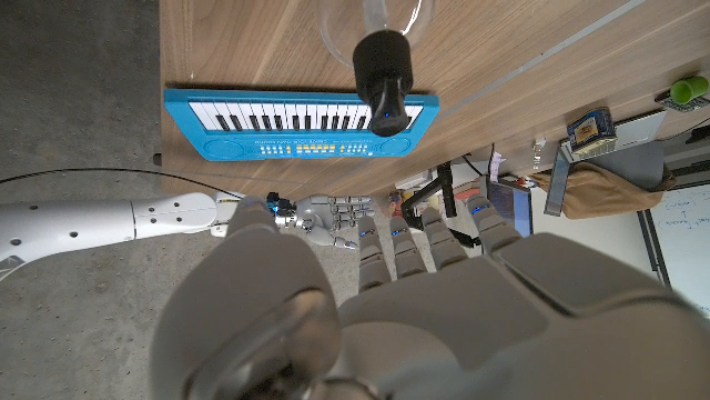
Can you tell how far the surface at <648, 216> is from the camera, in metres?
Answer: 1.448m.
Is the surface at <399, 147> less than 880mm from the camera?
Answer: Yes.
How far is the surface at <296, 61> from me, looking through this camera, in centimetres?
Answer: 33.7cm.
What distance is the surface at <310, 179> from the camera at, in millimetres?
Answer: 829mm.
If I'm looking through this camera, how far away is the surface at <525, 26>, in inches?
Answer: 12.6in.
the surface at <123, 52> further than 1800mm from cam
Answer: No.
